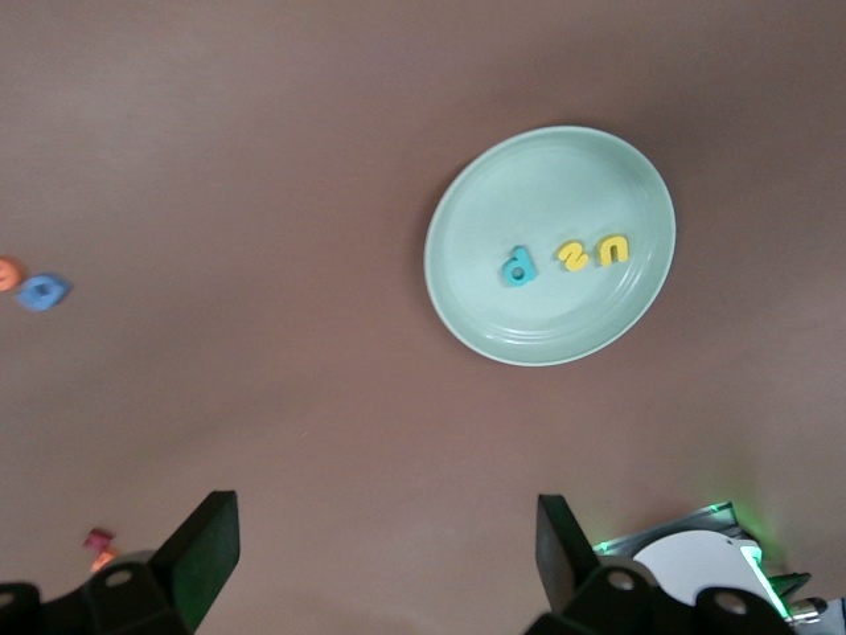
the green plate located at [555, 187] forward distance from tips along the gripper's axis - 250 millimeters
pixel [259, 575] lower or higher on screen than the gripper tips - lower
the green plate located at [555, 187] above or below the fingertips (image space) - above
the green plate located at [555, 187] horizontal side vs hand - right
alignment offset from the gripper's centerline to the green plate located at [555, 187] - 114 millimeters right and 135 millimeters up
